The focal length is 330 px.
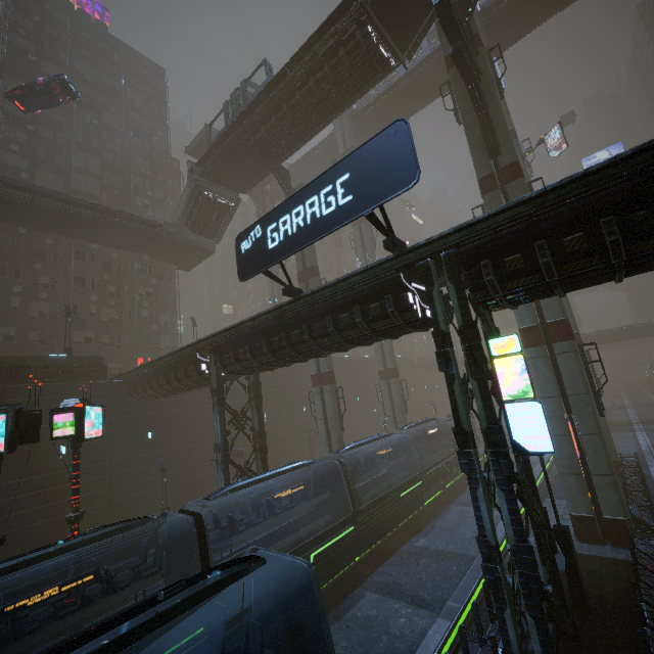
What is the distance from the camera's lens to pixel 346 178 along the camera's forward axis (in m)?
9.62

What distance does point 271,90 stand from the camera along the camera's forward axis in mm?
23391

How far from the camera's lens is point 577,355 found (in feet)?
51.5

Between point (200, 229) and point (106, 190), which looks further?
point (106, 190)

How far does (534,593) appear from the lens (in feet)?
27.0

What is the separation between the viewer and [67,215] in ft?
90.5

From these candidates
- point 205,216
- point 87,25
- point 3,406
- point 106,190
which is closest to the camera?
point 3,406

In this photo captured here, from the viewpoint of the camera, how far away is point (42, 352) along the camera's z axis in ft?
105

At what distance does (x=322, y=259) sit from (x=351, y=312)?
57958 millimetres

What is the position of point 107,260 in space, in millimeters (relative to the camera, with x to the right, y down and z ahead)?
(-25786, -7874, 38469)

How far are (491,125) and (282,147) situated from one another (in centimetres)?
1520

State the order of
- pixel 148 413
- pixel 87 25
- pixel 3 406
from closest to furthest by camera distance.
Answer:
1. pixel 3 406
2. pixel 148 413
3. pixel 87 25

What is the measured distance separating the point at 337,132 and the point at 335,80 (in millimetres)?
21641

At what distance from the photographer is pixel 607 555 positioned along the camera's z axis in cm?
1381

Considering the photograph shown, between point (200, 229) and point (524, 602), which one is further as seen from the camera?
point (200, 229)

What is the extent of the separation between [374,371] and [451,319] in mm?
44055

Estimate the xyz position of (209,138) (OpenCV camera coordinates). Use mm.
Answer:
(-10276, -16558, 28719)

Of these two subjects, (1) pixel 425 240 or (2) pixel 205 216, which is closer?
(1) pixel 425 240

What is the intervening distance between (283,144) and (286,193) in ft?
14.0

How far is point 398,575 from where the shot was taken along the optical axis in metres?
16.6

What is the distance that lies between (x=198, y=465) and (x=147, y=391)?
9.37 m

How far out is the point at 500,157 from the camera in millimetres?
18438

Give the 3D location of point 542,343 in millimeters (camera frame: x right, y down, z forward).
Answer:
(10864, 852, 16516)
